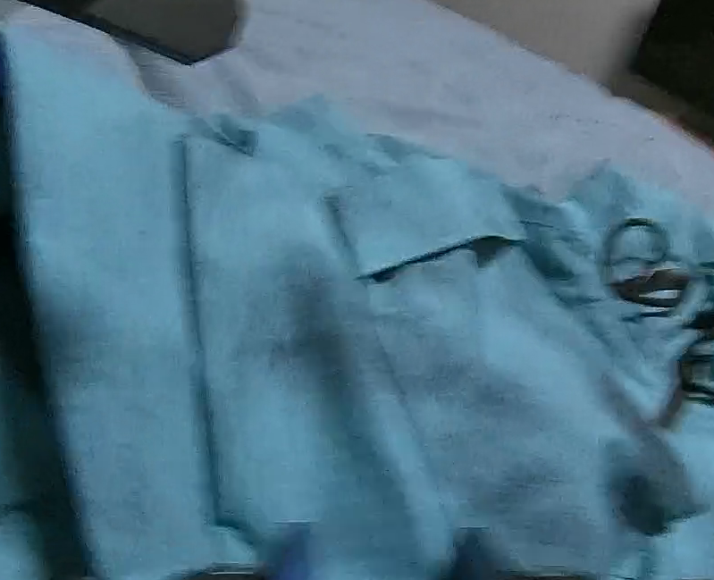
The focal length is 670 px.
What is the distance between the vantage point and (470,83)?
737mm

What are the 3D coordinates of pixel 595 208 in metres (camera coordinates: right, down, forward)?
(0.181, -0.066, 0.489)

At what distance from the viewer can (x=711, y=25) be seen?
1600mm

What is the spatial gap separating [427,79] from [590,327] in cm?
40.4

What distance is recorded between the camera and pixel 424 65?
731mm

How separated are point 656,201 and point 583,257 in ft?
0.49

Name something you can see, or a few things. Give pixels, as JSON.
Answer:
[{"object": "garment", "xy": [383, 368]}]

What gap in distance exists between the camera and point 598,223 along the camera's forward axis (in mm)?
468

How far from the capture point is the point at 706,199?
68.7 cm

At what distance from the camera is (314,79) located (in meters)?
0.54

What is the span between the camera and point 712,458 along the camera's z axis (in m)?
0.32

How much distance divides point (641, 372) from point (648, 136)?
597 millimetres

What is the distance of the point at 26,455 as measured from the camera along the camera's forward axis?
0.19 metres

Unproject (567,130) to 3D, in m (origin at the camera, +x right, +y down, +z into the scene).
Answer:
(0.231, -0.183, 0.707)
